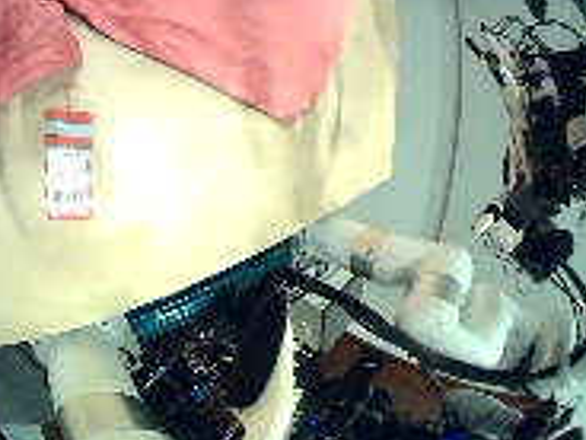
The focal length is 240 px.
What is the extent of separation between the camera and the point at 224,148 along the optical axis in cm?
25.7

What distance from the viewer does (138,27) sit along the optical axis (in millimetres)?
129

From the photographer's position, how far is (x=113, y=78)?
14.3 cm

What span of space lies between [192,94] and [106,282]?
0.700 ft

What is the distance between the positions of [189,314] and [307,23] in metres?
0.490

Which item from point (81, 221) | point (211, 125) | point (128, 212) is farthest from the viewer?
point (211, 125)

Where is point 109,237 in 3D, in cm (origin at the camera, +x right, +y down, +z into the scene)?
(-17.0, 2.7, 19.6)

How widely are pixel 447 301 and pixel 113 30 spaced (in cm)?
47.9

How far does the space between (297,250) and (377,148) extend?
33.2 cm

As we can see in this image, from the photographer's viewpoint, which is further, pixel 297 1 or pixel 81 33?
pixel 297 1

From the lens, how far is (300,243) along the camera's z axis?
511 millimetres

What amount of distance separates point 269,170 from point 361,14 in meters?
0.400

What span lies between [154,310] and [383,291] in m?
1.412

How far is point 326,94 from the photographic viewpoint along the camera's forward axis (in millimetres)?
365

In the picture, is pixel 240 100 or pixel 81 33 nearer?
pixel 81 33

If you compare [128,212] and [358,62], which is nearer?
[128,212]

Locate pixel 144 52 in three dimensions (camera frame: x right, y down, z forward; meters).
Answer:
(-0.129, -0.136, 0.149)

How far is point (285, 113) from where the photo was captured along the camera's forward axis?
291mm

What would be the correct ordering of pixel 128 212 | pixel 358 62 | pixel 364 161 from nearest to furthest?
pixel 128 212 < pixel 358 62 < pixel 364 161

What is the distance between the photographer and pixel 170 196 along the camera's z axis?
0.229 m

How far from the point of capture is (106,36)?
0.122 metres

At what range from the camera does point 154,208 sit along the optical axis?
221mm

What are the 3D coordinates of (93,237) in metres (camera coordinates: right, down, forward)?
(-0.180, 0.029, 0.184)
